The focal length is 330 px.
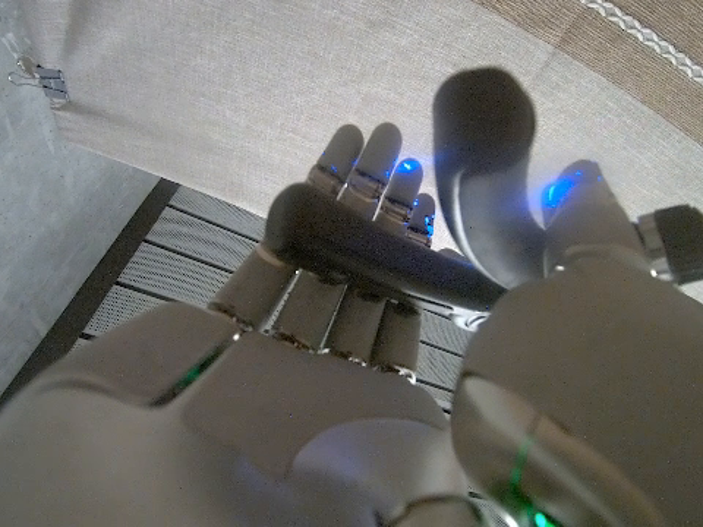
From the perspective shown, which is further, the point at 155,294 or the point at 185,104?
the point at 155,294

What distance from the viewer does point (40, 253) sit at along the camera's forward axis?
2.912ft

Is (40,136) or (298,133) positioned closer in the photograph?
(298,133)

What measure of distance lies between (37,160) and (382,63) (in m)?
0.80

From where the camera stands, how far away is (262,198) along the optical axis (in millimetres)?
679

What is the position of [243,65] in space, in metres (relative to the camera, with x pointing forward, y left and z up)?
(0.514, 0.161, 0.276)

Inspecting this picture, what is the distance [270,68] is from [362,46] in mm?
144

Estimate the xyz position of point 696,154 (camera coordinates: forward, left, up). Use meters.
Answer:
(0.466, -0.514, 0.150)

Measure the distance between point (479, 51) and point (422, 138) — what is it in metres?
0.13

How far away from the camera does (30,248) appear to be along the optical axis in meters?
0.85

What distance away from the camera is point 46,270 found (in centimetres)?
93.3

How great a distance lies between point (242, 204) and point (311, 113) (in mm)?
247

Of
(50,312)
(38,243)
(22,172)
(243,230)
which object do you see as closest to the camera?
(22,172)

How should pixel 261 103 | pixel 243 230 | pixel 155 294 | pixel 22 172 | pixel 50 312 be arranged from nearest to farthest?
pixel 261 103 → pixel 22 172 → pixel 50 312 → pixel 155 294 → pixel 243 230

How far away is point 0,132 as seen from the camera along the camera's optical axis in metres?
0.66

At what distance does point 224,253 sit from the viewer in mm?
1380

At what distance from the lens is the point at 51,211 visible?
34.58 inches

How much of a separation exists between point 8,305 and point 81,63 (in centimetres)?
62.0

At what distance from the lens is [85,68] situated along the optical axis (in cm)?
57.1

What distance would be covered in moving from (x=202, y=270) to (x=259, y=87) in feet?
3.12

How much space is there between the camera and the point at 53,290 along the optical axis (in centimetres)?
100.3

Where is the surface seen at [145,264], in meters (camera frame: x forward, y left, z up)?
(1.262, 0.760, -0.005)

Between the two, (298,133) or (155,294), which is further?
(155,294)
